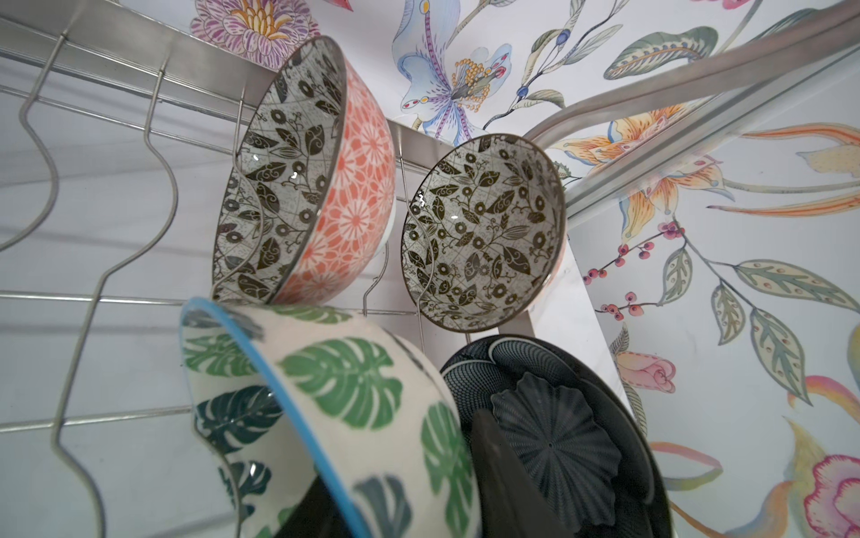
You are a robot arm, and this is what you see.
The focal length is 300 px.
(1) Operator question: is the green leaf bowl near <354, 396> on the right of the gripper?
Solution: No
